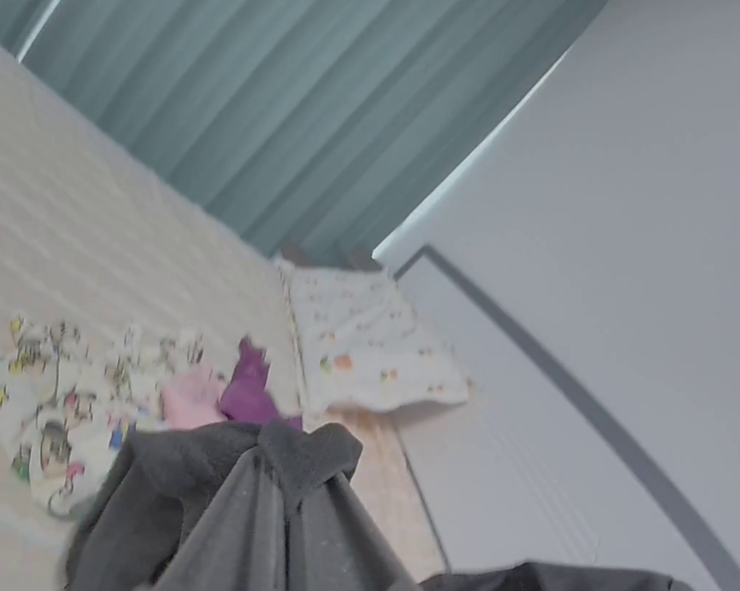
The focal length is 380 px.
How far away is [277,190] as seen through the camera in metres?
1.538

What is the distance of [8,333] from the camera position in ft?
1.020

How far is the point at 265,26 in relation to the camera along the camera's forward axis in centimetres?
119.8

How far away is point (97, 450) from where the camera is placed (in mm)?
275

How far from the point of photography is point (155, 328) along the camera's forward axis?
56.2 cm

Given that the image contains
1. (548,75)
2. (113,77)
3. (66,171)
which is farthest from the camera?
(548,75)

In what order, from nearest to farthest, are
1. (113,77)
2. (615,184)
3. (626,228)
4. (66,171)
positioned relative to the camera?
(66,171)
(626,228)
(615,184)
(113,77)

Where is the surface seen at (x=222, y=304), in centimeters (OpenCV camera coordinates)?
(-33.7, 2.4, 82.2)

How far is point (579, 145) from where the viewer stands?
1.205 metres

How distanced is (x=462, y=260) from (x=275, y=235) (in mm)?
831

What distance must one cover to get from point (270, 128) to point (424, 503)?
139.9 cm

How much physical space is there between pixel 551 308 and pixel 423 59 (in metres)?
1.149

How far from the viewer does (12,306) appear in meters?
0.336

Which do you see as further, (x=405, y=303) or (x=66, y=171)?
(x=405, y=303)

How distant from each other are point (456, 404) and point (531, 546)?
0.391 meters

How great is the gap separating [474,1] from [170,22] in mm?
1290

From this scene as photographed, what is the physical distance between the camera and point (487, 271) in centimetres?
120.0

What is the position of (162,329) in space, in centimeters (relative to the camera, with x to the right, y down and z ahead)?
(-35.0, 6.4, 57.8)

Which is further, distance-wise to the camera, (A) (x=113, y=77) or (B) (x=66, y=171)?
(A) (x=113, y=77)

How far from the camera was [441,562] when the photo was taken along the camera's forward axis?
70.4 centimetres

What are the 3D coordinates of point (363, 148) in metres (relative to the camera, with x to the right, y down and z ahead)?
(-0.015, -0.631, 1.559)

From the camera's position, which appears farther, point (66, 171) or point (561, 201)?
point (561, 201)

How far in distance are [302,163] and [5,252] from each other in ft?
4.177
